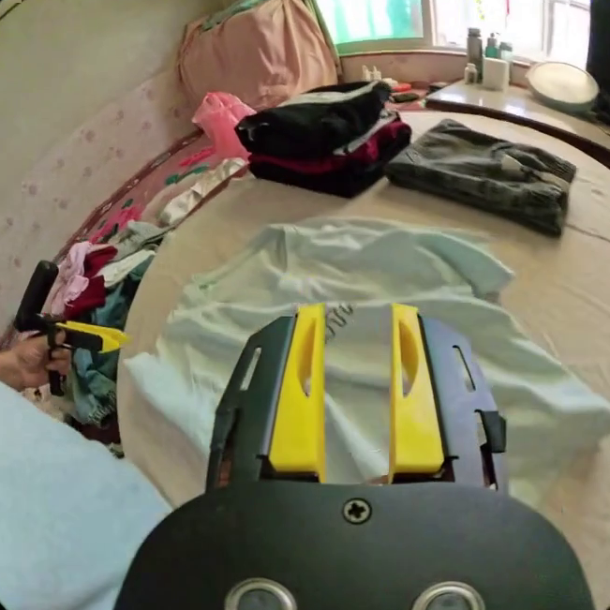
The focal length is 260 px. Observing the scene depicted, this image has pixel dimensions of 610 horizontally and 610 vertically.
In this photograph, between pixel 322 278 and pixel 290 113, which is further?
pixel 290 113

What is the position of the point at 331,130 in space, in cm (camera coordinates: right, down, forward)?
(3.3, -29.1, 38.7)

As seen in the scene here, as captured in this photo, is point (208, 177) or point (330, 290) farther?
point (208, 177)

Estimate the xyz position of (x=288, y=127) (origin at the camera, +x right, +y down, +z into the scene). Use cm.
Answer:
(-4.5, -34.0, 44.9)

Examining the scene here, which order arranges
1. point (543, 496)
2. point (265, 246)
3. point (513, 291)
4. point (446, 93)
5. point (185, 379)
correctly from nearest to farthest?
1. point (543, 496)
2. point (513, 291)
3. point (185, 379)
4. point (265, 246)
5. point (446, 93)

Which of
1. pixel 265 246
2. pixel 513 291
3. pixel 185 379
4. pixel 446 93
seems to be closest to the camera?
pixel 513 291

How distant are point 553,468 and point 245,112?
1.157 m

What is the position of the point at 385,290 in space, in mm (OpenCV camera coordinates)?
(101, -18, 321)

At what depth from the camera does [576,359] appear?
19.4 centimetres

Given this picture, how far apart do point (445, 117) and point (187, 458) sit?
39.15 inches

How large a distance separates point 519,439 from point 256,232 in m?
0.497

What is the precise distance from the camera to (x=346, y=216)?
16.84 inches

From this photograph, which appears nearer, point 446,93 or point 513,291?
point 513,291

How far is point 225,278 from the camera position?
433 mm

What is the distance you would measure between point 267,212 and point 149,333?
0.316 m

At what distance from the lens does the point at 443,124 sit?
45.4 cm

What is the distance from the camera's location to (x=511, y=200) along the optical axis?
0.304 m

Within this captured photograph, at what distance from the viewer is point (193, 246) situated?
531 millimetres

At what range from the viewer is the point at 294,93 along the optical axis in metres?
1.266

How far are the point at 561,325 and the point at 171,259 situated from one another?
0.694 metres

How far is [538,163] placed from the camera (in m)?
0.301

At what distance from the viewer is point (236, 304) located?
0.389 metres

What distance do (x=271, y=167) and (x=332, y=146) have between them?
194 millimetres
